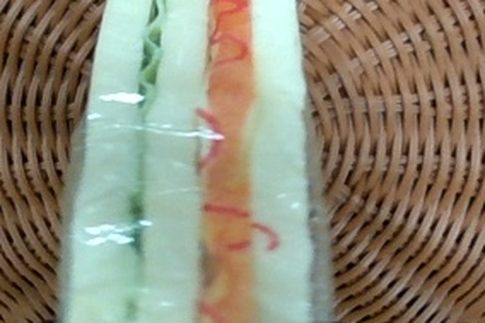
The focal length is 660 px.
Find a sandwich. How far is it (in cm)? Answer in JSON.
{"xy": [188, 284], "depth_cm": 14.0}
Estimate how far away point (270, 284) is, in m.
0.142
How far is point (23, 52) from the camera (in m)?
0.206
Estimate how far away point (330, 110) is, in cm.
20.7
